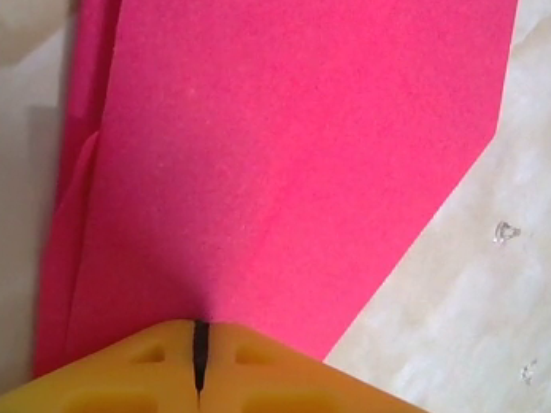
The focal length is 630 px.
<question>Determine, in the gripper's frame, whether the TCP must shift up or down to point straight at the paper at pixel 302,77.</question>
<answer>Up</answer>
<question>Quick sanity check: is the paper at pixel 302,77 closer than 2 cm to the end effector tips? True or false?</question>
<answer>False</answer>
